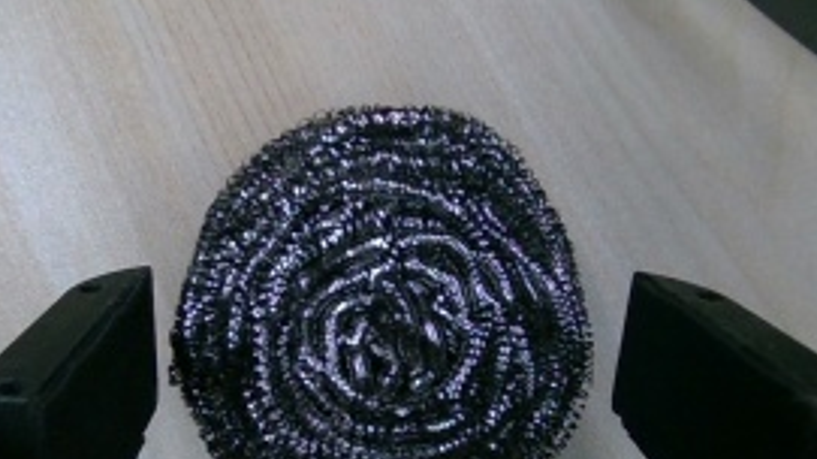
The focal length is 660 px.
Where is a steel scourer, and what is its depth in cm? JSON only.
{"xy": [384, 327], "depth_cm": 8.7}
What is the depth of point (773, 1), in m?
0.119
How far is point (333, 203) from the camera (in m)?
0.089
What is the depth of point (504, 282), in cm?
8.7
